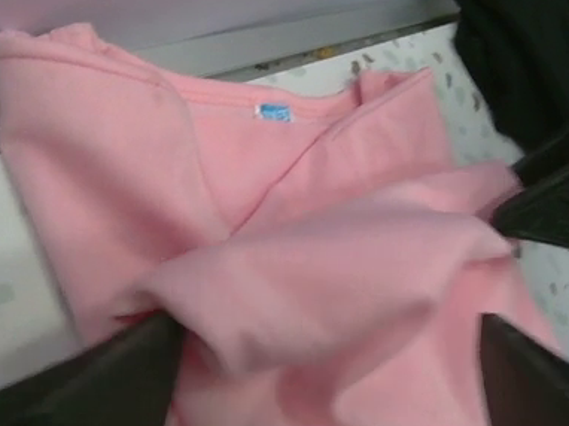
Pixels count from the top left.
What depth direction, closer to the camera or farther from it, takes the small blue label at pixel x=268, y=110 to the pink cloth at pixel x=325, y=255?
Closer
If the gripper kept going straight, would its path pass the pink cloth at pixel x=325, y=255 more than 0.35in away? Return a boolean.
True
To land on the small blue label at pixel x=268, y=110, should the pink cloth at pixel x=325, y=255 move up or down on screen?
Up
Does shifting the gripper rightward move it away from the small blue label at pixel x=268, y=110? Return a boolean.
True
